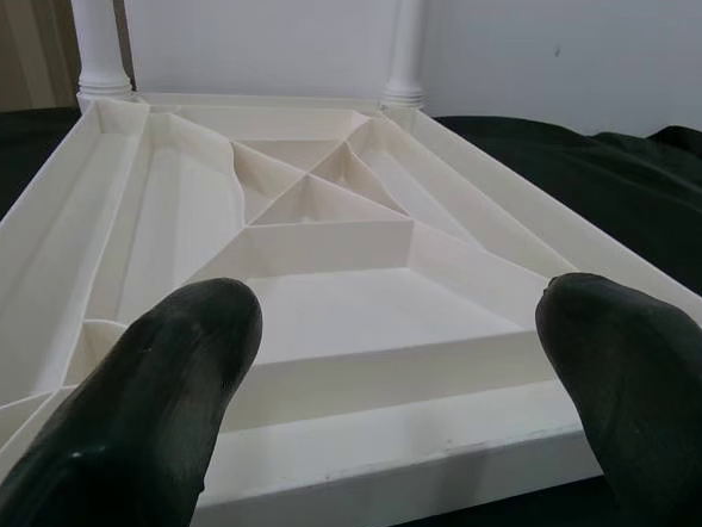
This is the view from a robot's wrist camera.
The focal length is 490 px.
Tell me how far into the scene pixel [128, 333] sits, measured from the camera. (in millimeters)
73 millimeters.

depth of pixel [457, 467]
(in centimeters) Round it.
16 centimeters.

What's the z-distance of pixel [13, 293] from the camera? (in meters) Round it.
0.22 meters.

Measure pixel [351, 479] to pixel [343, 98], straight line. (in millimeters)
497 millimeters.

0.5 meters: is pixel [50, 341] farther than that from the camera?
No.

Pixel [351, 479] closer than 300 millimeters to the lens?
Yes.

